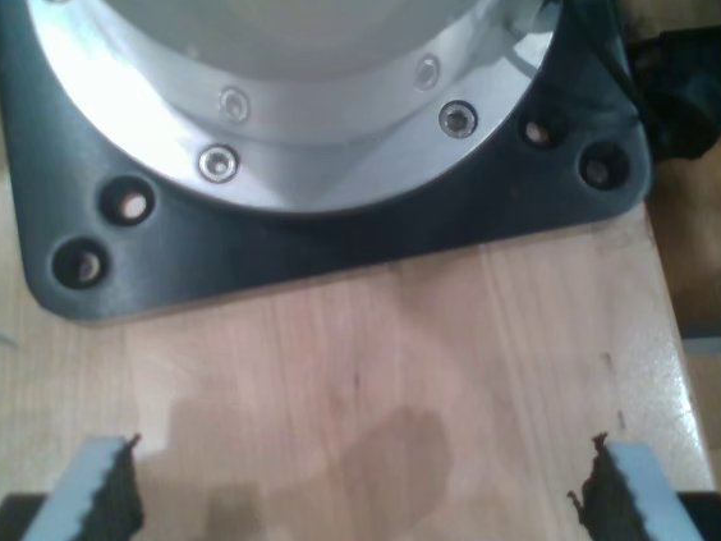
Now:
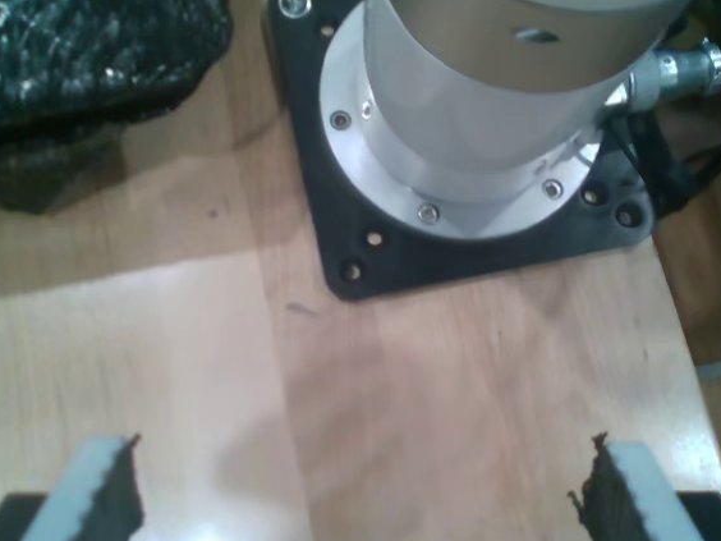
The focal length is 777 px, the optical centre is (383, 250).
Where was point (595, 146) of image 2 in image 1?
[543, 38]
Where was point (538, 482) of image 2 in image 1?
out of view
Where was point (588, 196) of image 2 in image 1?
[533, 132]
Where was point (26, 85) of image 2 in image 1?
out of view
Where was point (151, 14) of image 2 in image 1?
out of view
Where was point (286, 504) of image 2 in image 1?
out of view
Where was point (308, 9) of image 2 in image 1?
out of view
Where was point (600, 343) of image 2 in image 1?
[538, 396]
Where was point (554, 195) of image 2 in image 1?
[462, 129]
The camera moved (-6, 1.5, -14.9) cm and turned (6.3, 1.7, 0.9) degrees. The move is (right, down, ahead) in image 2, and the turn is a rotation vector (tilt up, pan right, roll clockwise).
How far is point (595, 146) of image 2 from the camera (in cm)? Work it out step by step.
In image 1: (543, 38)
Lens distortion: small
Corrected for the turn = (543, 38) rotated by (-6.3, -1.7, -0.9) degrees = (513, 126)
Disparity in x = 513 - 595 = -82 px
Pixels from centre = 513 - 383 = 130 px
Depth = (focal length * move right - pixels from centre * move ahead) / disparity = (777 * (-6) - 130 * (-14.9)) / (-82) = (-4662 - (-1937)) / (-82) = -2725 / (-82) = 33.2 cm
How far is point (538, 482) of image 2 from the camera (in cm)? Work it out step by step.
In image 1: out of view, so can't triangulate
Depth by eye ≈ 31.6 cm
